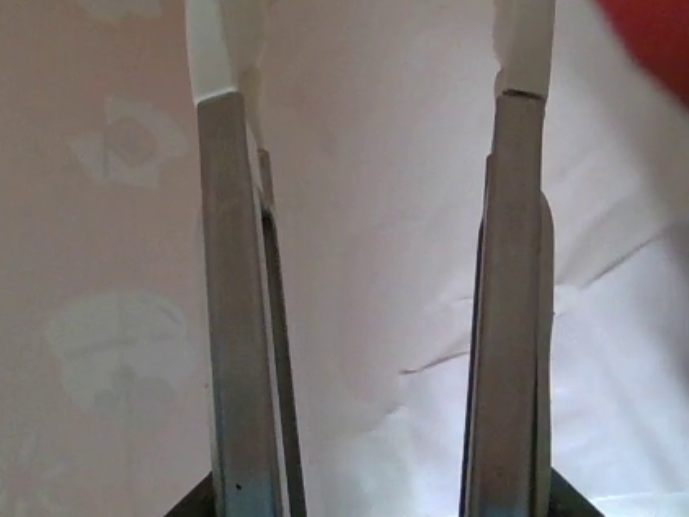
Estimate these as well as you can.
Work out how far point (609, 51) is from the camera's viewpoint.
(A) 65 millimeters
(B) 105 millimeters
(C) 170 millimeters

(C) 170 millimeters

Depth estimate for point (511, 341), please.
(A) 80 millimeters
(B) 132 millimeters

(A) 80 millimeters

Guess how far point (235, 299) is from the lens.
(A) 84 millimeters
(B) 32 millimeters
(C) 20 millimeters
(D) 52 millimeters

(A) 84 millimeters

Which would the camera see as farther away: point (490, 485) or point (348, 379)?
(A) point (348, 379)
(B) point (490, 485)

(A) point (348, 379)

Estimate depth: point (435, 82).
(A) 218 millimeters
(B) 440 millimeters

(A) 218 millimeters

Looking at this photo, what's the depth of point (520, 330)?
(A) 119 millimeters
(B) 80 millimeters
(C) 54 millimeters
(D) 175 millimeters

(B) 80 millimeters

What distance is there between point (520, 330) and point (435, 82)?
(A) 154 millimeters
(B) 324 millimeters

(A) 154 millimeters

Any idea how far point (490, 485) is from point (235, 299)?
(A) 27 millimeters
(B) 83 millimeters
(C) 40 millimeters
(D) 57 millimeters

(C) 40 millimeters

